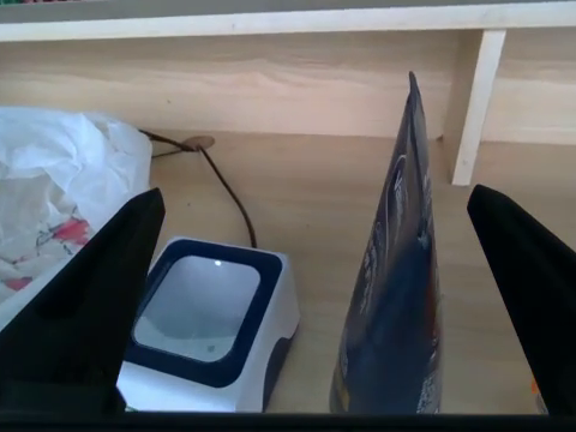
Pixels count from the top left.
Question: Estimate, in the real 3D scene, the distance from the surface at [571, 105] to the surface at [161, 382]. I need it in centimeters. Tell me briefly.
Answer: The 3D distance between the surface at [571, 105] and the surface at [161, 382] comes to 48.4 cm.

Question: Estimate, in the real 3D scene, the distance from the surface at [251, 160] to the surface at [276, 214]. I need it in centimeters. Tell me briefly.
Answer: The 3D distance between the surface at [251, 160] and the surface at [276, 214] comes to 11.7 cm.

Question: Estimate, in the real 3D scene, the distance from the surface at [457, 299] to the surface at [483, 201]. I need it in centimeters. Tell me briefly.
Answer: The 3D distance between the surface at [457, 299] and the surface at [483, 201] comes to 22.2 cm.

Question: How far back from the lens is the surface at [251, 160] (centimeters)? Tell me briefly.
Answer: The distance between the lens and the surface at [251, 160] is 50.2 cm.

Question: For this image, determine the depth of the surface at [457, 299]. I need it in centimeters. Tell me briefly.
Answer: The depth of the surface at [457, 299] is 30.7 cm.

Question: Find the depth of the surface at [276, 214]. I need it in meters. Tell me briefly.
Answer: From the lens, the surface at [276, 214] is about 0.413 m away.

